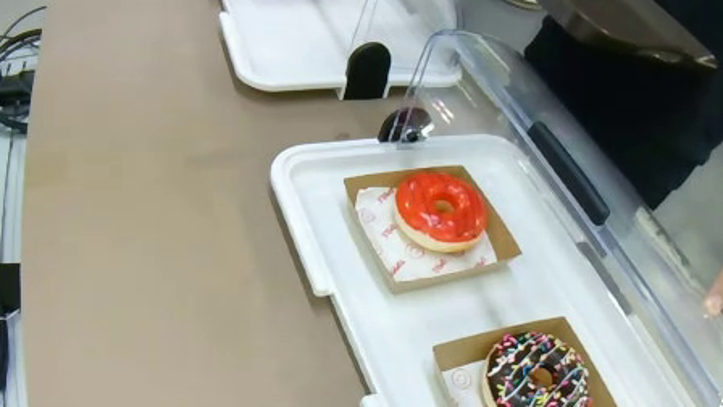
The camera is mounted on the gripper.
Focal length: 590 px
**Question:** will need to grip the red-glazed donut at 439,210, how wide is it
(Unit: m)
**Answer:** about 0.091 meters

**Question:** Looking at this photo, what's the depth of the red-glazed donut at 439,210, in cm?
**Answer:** about 57.0 centimeters

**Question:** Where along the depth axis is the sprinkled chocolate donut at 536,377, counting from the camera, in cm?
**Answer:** about 48.1 centimeters

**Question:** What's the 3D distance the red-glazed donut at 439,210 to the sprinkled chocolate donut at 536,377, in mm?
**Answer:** about 192 millimeters

